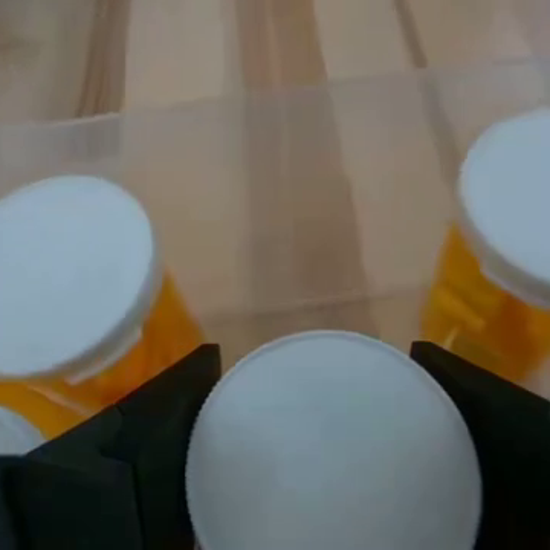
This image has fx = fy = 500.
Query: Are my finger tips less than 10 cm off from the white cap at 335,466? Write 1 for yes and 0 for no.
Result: 1
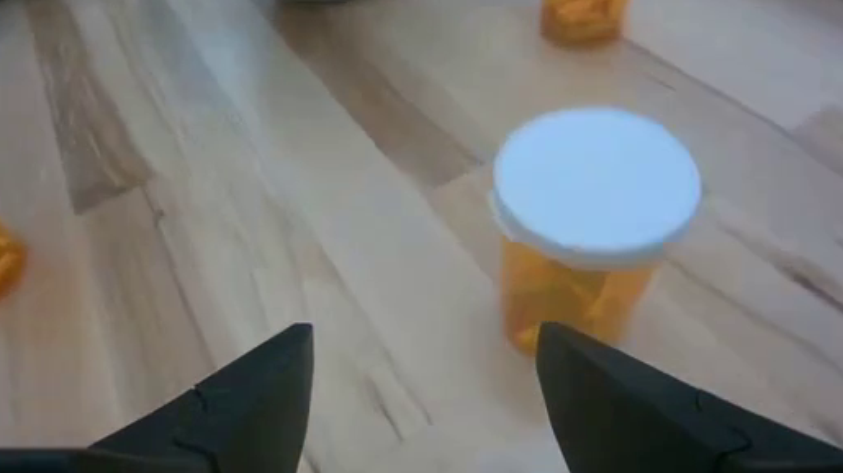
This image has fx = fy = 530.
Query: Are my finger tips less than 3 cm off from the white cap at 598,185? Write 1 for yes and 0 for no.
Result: 0
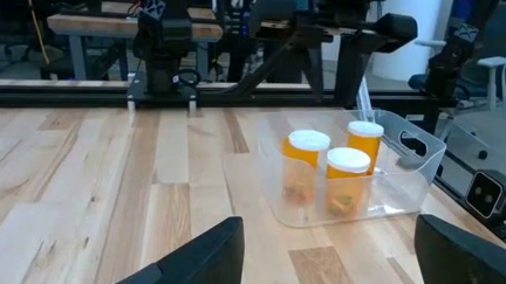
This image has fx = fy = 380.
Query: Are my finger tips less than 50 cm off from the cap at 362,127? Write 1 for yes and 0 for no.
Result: 1
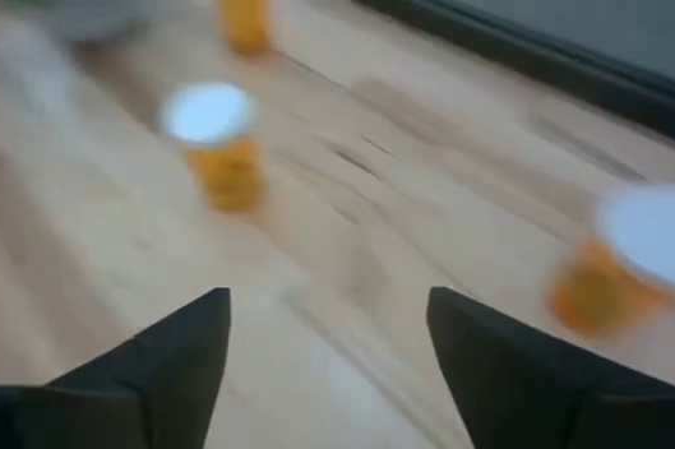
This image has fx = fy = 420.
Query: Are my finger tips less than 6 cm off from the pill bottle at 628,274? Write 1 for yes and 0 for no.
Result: 0
